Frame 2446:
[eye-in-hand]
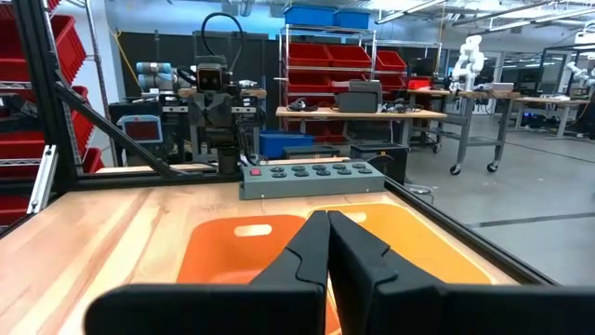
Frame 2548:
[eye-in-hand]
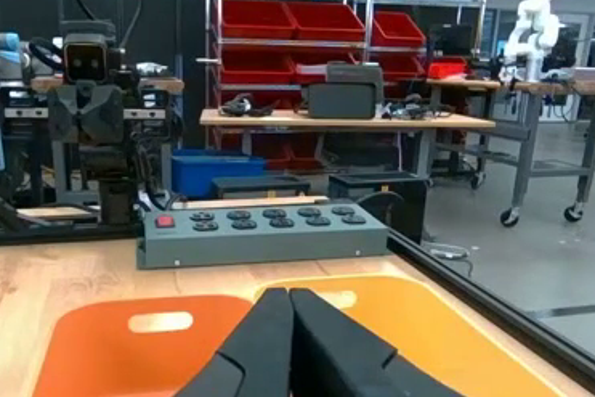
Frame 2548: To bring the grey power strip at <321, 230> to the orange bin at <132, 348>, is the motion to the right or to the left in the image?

left

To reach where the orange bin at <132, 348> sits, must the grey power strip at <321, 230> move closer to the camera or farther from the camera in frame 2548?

closer

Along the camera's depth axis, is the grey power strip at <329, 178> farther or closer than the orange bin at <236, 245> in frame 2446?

farther

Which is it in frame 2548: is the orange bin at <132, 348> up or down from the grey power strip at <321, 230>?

down

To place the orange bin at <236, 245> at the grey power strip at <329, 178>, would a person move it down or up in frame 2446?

up

